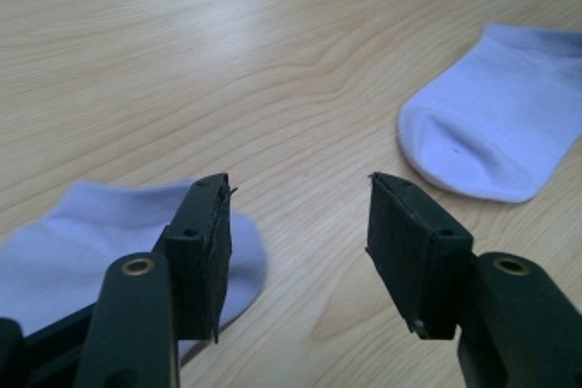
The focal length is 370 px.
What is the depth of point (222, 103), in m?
0.206
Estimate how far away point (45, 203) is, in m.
0.167
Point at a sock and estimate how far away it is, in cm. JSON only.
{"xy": [491, 124], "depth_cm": 20.8}
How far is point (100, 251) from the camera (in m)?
0.157
